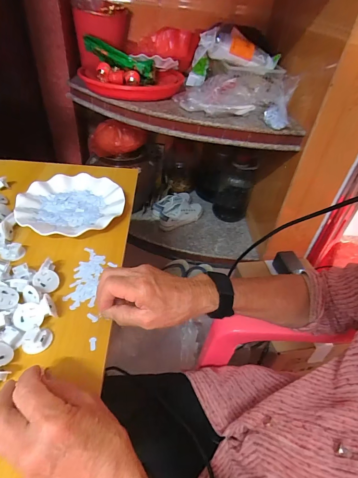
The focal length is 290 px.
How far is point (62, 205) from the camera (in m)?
0.52
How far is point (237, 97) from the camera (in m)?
0.81
